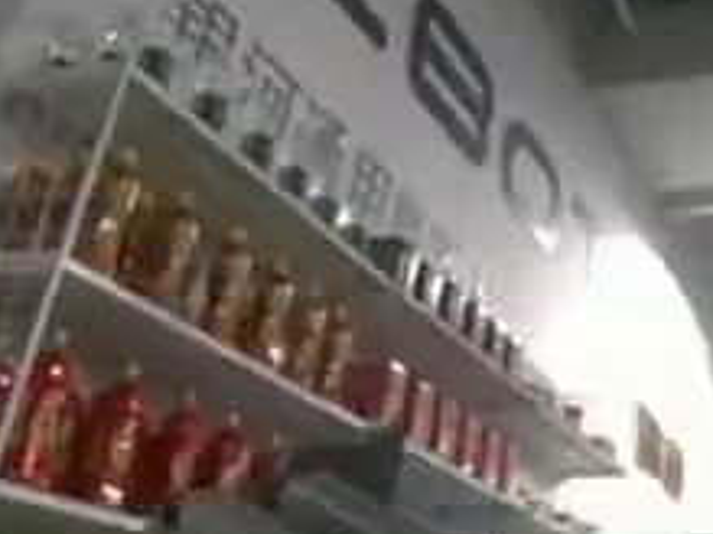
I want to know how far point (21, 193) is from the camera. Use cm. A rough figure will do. 195 cm.
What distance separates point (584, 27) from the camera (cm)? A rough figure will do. 499 cm.
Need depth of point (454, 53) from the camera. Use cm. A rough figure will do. 377 cm.
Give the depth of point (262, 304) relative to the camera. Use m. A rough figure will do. 2.23 m.
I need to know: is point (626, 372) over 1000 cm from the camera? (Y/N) N.
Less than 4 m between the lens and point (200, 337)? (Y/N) Y.
